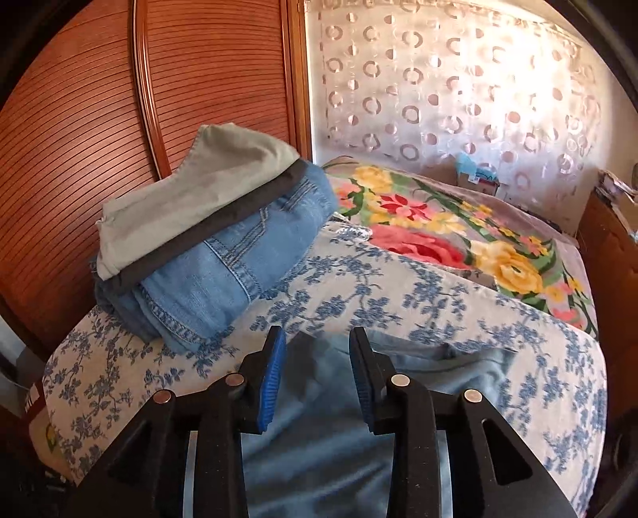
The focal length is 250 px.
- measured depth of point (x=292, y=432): 5.2 inches
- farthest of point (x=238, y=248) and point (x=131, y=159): point (x=131, y=159)
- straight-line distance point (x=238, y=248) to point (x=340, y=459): 6.9 inches
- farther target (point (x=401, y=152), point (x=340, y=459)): point (x=401, y=152)
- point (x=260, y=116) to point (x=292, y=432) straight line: 43.5 inches
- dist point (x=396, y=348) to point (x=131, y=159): 32.9 inches
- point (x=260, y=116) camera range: 35.2 inches
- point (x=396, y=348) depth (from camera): 7.5 inches
